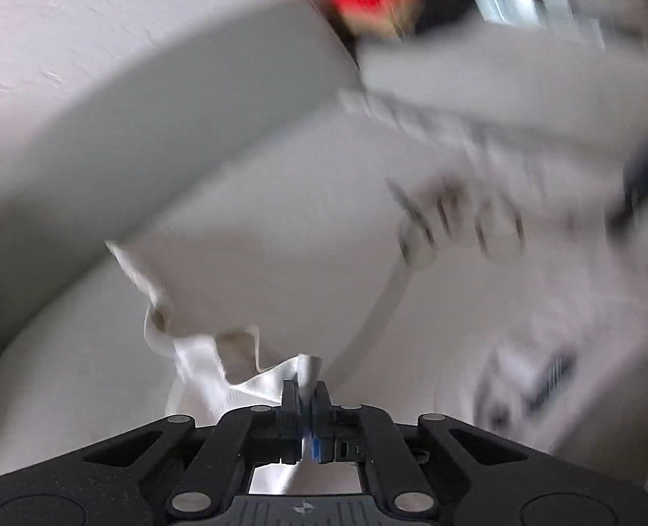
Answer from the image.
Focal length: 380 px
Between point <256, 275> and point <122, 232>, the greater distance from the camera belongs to point <122, 232>.
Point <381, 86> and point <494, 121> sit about 10.4 inches from each other.
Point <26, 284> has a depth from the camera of 20.3 inches.
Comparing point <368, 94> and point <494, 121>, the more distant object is point <368, 94>.
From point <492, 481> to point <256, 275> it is 12.8 inches.
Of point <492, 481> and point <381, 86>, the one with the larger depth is point <381, 86>.
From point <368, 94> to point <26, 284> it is 27.3 inches.
